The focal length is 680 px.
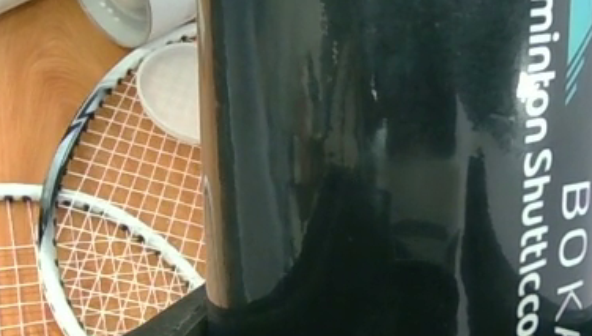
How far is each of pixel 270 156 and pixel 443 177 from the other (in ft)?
0.077

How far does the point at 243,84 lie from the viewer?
0.094 meters

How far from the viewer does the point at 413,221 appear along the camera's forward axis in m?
0.088

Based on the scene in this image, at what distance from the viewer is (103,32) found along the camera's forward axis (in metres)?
0.404

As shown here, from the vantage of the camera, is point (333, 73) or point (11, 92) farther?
point (11, 92)

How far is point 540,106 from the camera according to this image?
0.287ft

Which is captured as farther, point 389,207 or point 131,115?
point 131,115

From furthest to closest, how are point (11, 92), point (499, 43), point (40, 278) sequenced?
point (11, 92), point (40, 278), point (499, 43)

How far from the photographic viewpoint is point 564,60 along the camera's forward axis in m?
0.088

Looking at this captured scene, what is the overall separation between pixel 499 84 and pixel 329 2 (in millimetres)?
24

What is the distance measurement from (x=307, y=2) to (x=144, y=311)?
0.868ft

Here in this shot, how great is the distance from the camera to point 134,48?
15.82 inches

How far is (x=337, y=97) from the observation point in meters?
0.087

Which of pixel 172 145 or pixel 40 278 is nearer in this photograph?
pixel 40 278

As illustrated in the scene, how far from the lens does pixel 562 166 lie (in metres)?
0.091

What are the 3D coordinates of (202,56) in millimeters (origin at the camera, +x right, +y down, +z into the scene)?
(-13, -16, 103)

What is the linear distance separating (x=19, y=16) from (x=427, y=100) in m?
0.352

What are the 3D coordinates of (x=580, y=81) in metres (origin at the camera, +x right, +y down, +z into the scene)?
(0.039, -0.012, 0.090)

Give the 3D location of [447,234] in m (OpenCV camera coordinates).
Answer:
(0.020, 0.009, 0.088)

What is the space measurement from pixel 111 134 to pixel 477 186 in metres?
0.304

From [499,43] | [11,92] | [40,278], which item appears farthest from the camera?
[11,92]

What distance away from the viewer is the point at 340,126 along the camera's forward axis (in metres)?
0.088
